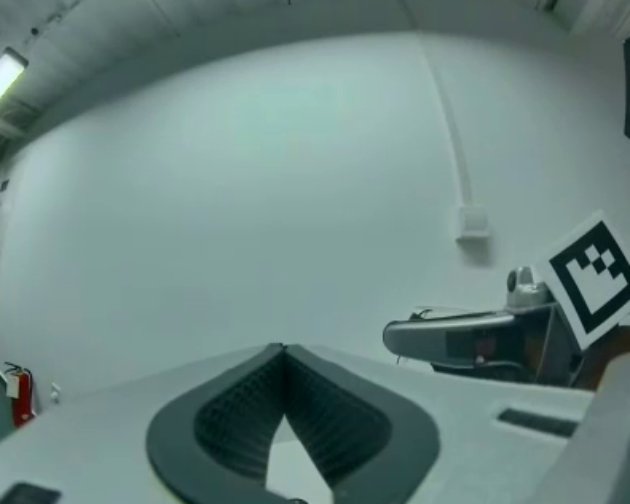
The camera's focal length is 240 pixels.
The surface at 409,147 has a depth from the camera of 71 cm.
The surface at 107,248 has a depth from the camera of 84 cm.
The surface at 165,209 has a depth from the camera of 81 cm.
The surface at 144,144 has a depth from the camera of 90 cm.
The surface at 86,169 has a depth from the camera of 96 cm.
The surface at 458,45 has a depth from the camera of 74 cm.
